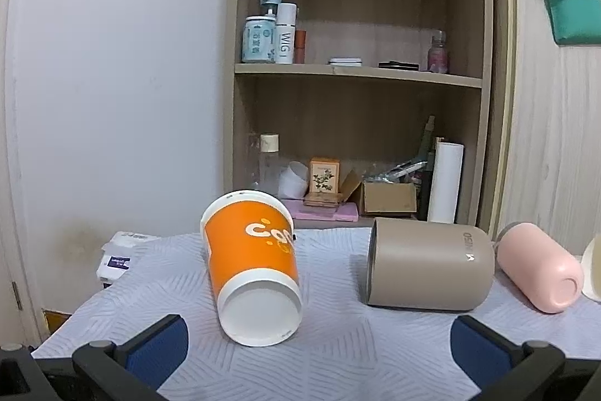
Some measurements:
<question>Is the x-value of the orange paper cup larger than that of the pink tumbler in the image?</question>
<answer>no</answer>
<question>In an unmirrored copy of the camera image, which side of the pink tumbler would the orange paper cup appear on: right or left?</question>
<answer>left</answer>
